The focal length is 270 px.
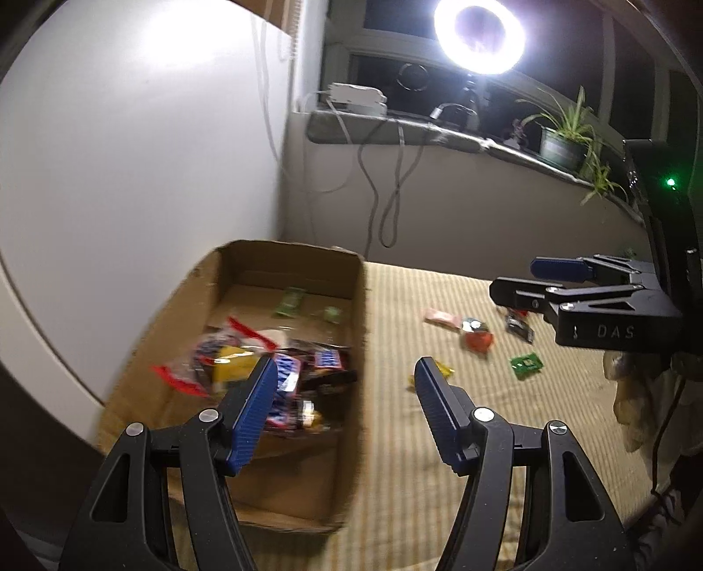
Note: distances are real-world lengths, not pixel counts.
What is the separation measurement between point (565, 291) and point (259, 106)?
503 millimetres

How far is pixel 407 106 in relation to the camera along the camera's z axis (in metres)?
1.445

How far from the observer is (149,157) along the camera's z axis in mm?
180

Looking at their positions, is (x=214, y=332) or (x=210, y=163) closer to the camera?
(x=214, y=332)

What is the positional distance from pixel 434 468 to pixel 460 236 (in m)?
0.616

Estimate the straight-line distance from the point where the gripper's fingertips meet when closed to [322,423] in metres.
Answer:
0.065

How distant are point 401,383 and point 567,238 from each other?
77.6 cm

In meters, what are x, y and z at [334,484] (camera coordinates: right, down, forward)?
(-0.009, 0.140, 0.160)

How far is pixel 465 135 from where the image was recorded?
519mm

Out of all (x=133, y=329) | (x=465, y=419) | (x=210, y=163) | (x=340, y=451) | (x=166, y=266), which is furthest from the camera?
(x=210, y=163)

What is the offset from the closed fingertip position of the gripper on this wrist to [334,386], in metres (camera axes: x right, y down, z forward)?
(-0.009, 0.032, 0.053)

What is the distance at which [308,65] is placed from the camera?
537 millimetres

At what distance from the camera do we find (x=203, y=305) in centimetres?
25.6

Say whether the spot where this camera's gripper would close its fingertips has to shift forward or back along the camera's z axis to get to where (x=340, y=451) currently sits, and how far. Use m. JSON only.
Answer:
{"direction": "forward", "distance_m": 0.047}

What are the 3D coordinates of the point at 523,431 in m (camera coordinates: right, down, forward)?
(0.056, 0.044, 0.063)

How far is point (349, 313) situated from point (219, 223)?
23.6 cm

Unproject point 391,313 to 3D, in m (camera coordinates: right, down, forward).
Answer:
(0.053, 0.026, 0.313)

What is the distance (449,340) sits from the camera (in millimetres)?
286

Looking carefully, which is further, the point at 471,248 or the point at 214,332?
the point at 471,248

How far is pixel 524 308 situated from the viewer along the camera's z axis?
137 millimetres

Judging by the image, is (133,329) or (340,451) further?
(133,329)

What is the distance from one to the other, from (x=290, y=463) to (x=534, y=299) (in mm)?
197

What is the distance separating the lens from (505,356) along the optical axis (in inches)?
10.69

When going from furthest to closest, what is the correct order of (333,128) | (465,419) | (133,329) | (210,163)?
(333,128), (210,163), (133,329), (465,419)

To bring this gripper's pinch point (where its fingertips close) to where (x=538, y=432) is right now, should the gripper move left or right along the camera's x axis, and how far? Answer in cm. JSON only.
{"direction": "right", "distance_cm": 6.2}

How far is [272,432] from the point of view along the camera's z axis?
144 millimetres

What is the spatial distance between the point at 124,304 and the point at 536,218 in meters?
0.872
